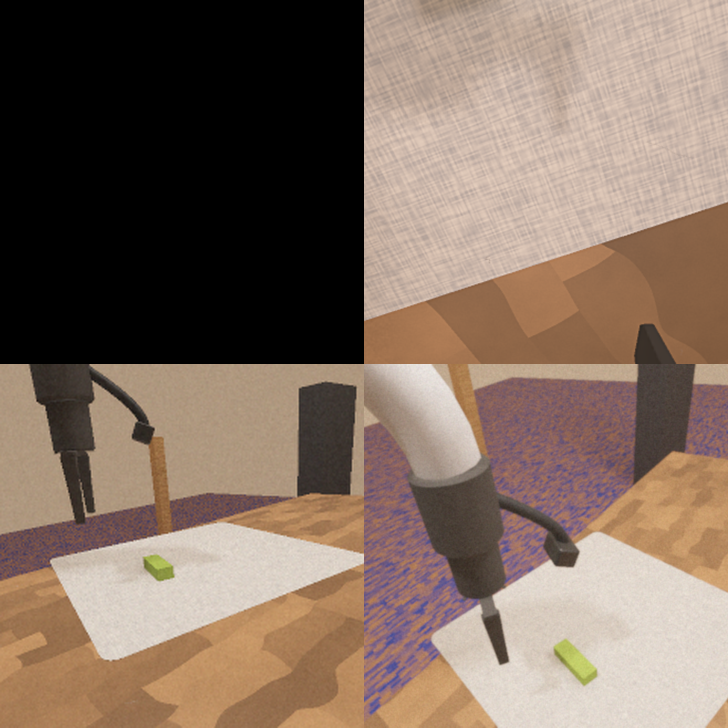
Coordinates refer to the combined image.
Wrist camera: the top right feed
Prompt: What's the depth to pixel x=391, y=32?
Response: about 18.2 centimeters

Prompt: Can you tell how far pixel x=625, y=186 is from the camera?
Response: about 22.2 centimeters

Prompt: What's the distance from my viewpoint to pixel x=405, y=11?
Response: about 17.9 centimeters

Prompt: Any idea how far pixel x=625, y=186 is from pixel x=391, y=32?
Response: about 11.4 centimeters

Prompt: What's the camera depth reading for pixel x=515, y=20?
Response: about 18.6 centimeters

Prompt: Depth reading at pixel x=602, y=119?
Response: about 20.7 centimeters

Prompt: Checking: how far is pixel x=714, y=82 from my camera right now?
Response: about 20.5 centimeters

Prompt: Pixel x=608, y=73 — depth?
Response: about 19.9 centimeters

